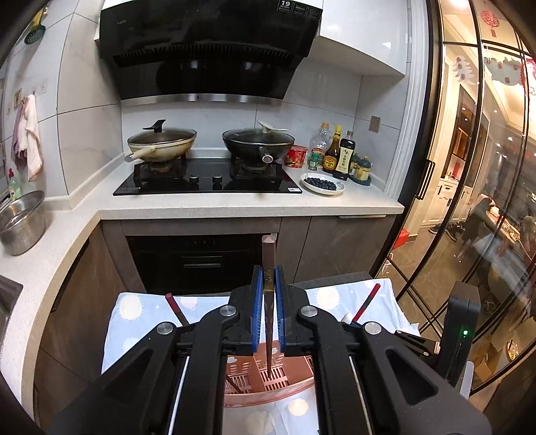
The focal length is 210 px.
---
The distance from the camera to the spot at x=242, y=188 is 0.780 meters.
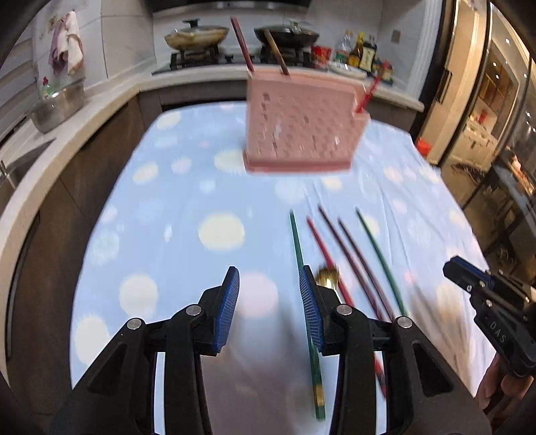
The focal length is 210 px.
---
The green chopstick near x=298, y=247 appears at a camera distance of 0.227 meters.
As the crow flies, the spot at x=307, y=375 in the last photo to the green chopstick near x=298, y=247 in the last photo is 0.137 meters.
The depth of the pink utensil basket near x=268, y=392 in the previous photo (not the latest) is 0.164 meters.
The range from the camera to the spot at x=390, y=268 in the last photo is 0.219 meters.
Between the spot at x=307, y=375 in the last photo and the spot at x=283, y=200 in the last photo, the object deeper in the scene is the spot at x=283, y=200 in the last photo.
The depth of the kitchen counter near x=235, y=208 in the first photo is 0.668 meters.
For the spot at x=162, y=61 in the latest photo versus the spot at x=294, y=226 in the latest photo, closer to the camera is the spot at x=294, y=226 in the latest photo.
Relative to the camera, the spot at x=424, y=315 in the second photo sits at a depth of 0.178 meters.
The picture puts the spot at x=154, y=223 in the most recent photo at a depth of 0.230 meters.
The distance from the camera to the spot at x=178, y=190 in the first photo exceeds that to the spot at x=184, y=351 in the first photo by 0.647 meters.
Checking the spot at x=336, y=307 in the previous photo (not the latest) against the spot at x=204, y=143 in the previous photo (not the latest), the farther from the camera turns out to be the spot at x=204, y=143 in the previous photo (not the latest).
